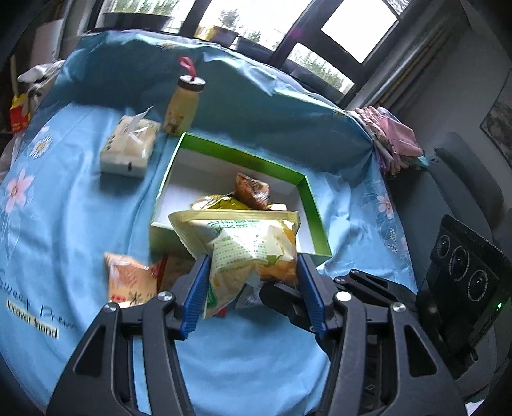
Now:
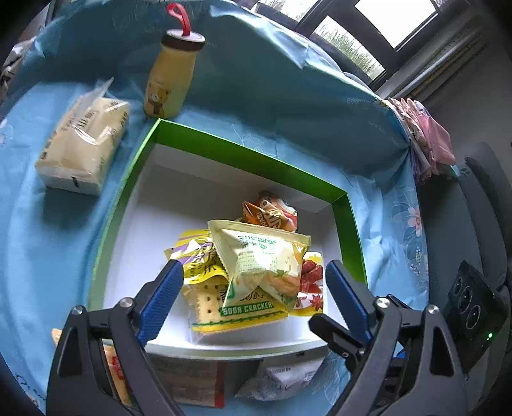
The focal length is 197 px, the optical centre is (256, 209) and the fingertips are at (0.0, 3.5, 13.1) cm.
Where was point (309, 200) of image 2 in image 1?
[280, 183]
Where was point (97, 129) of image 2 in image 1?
[144, 137]
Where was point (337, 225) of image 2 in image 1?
[302, 201]
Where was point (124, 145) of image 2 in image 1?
[155, 150]
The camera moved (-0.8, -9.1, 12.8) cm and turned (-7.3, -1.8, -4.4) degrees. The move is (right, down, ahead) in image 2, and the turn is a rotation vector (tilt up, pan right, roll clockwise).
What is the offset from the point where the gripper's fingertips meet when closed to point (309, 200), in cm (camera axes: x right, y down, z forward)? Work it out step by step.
Match in image 1: (280, 183)
Lens distortion: small
With the camera's turn undone = (280, 183) rotated by (7.3, 1.8, 4.4) degrees = (290, 159)
Shift in y = 159 − 200 = -41 px
Pixels from centre = 159 − 209 = -50 px
Depth = (focal length × move down − pixels from centre × move ahead) ÷ shift = (197 × (-9.1) − (-50) × 12.8) ÷ (-41) = (-1792.7 − (-640)) ÷ (-41) = -1152.7 ÷ (-41) = 28.1 cm
Right of the camera ≈ 7.7 cm
Down from the camera ≈ -1.3 cm
From the fingertips = (right, down, depth) − fingertips = (7.7, -1.3, 28.1) − (0.0, 3.5, 13.1) = (7.7, -4.8, 15.0) cm
Is that point where the fingertips would close? no
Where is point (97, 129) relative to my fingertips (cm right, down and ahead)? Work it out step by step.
Match in image 1: (144, 137)
Lens distortion: too large to triangulate
Estimated depth ≈ 14.1 cm
Right of the camera ≈ -16.6 cm
Down from the camera ≈ -8.3 cm
From the fingertips = (right, down, depth) − fingertips = (-16.6, -8.3, 14.1) − (0.0, 3.5, 13.1) = (-16.6, -11.8, 1.0) cm
Is that point where the fingertips would close? no
